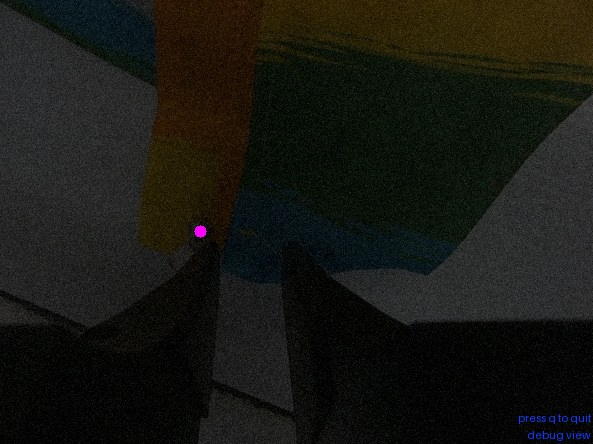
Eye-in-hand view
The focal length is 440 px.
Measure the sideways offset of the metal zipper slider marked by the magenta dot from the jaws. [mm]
left: 20 millimeters
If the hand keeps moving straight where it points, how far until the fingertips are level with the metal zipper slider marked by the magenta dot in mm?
19 millimeters
